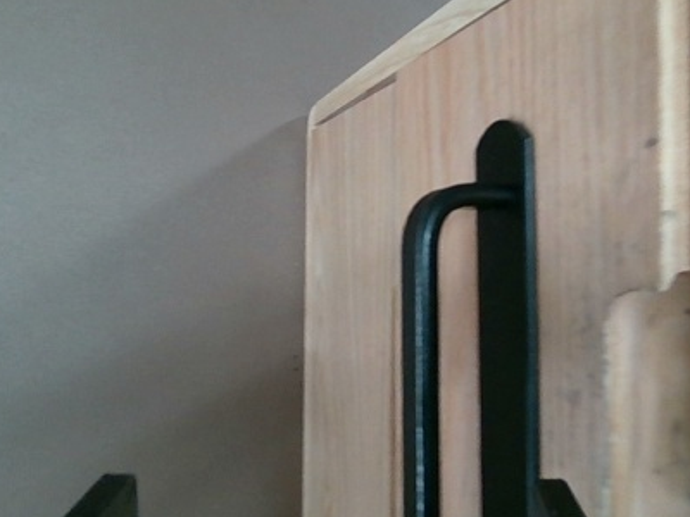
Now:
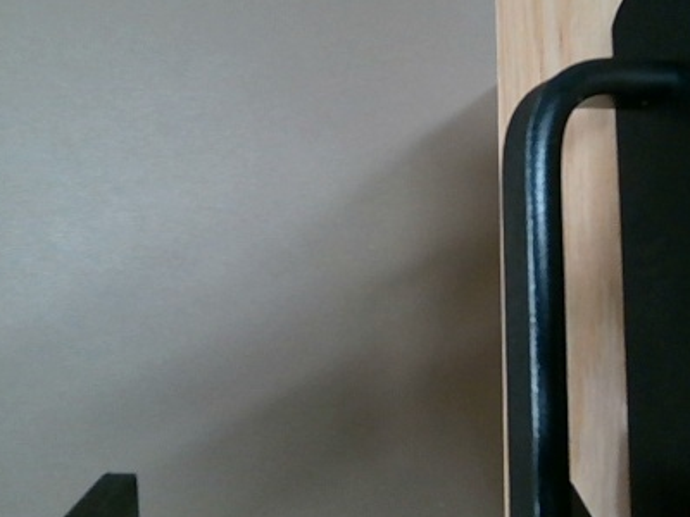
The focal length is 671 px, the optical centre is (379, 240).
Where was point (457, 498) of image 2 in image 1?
[231, 497]
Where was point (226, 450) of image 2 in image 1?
[0, 458]
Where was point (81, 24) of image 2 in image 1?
out of view
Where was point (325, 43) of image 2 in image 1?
[113, 78]
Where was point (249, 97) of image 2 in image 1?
[34, 124]
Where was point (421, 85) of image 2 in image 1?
[206, 120]
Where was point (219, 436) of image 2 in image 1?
out of view
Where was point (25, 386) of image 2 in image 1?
out of view
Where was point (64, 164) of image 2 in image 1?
out of view
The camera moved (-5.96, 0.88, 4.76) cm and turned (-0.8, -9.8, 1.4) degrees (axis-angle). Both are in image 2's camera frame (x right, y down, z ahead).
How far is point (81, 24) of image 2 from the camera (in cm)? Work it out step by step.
In image 1: out of view, so can't triangulate
Depth: about 33.3 cm
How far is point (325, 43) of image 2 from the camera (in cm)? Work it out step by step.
In image 1: (113, 78)
Lens distortion: small
With the camera's turn undone = (113, 78) rotated by (0.8, 9.8, -1.4) degrees = (234, 81)
Parallax in x = 234 - 325 = -91 px
Pixels from centre = 234 - 379 = -145 px
Depth = (focal length * move right - pixels from centre * move ahead) / parallax = (671 * (-5.96) - (-145) * 4.76) / (-91) = (-3999.16 - (-690.2)) / (-91) = -3308.96 / (-91) = 36.4 cm
